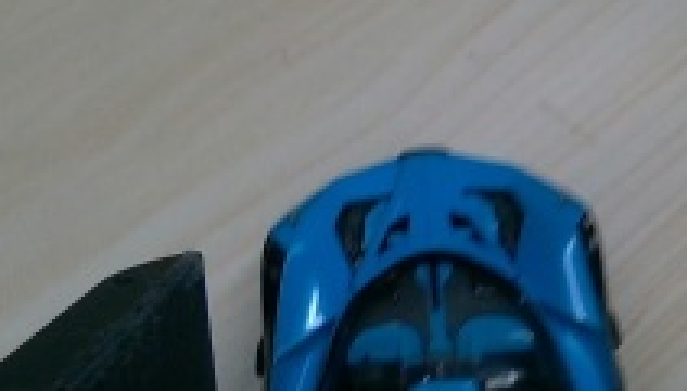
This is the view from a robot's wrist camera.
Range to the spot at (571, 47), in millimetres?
It's roughly 193 millimetres from the lens.
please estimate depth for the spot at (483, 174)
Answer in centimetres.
Roughly 14 centimetres from the viewpoint.
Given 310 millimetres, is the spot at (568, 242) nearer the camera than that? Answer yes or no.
Yes.
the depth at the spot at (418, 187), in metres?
It's 0.14 metres away.
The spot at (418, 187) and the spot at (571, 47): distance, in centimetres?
My estimate is 8 centimetres.
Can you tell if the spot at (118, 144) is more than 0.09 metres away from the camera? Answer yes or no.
Yes.
